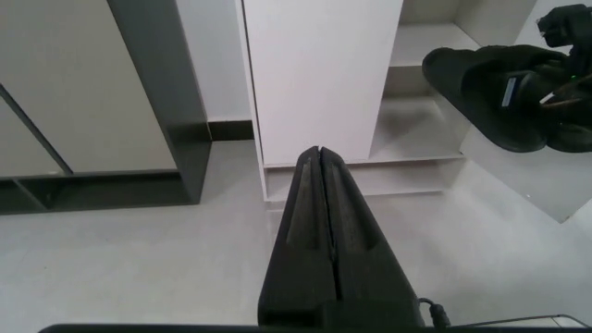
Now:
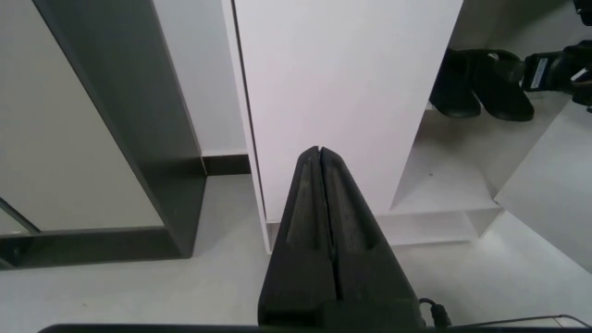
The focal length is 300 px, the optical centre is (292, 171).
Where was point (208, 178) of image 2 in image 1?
[213, 143]
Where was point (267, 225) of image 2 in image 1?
[264, 169]
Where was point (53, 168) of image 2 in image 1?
[92, 110]
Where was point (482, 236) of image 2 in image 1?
[452, 186]
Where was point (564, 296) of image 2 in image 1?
[519, 233]
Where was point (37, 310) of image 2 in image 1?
[68, 246]
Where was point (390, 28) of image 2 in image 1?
out of view
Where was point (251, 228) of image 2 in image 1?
[251, 181]
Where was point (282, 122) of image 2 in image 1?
[277, 69]
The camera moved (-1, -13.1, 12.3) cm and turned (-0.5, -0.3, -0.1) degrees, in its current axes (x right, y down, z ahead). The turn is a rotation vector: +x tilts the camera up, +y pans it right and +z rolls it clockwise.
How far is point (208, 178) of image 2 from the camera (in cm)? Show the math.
In image 1: (213, 143)
Lens distortion: small
Corrected for the turn = (213, 143) rotated by (0.5, 0.3, 0.1) degrees = (215, 140)
Shift in y = 140 − 178 = -38 px
Pixels from centre = 140 − 171 = -31 px
Depth = (focal length × move down − pixels from centre × move ahead) / shift = (300 × (-13.1) − (-31) × 12.3) / (-38) = (-3930 − (-381.3)) / (-38) = -3548.7 / (-38) = 93.4 cm
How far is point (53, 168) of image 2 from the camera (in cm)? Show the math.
In image 1: (92, 110)
Lens distortion: small
Corrected for the turn = (92, 110) rotated by (0.5, 0.3, 0.1) degrees = (94, 107)
Shift in y = 107 − 168 = -61 px
Pixels from centre = 107 − 171 = -64 px
Depth = (focal length × move down − pixels from centre × move ahead) / shift = (300 × (-13.1) − (-64) × 12.3) / (-61) = (-3930 − (-787.2)) / (-61) = -3142.8 / (-61) = 51.5 cm
